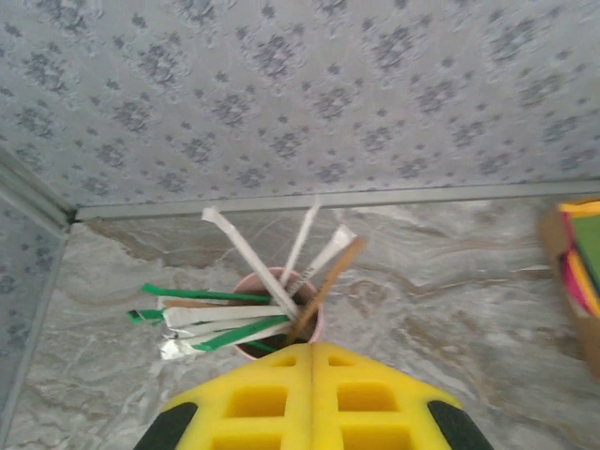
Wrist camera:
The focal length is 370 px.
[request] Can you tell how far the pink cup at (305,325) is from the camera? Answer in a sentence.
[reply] From the lens, the pink cup at (305,325) is about 379mm away.
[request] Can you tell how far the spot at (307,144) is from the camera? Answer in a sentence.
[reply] From the lens, the spot at (307,144) is about 475mm away.
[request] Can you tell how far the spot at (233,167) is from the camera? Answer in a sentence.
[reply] From the lens, the spot at (233,167) is about 511mm away.
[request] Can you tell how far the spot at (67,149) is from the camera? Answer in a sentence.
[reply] From the lens, the spot at (67,149) is about 468mm away.
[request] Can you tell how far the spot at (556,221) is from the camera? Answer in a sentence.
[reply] From the lens, the spot at (556,221) is about 461mm away.
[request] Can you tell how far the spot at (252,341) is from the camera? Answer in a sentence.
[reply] From the lens, the spot at (252,341) is about 350mm away.
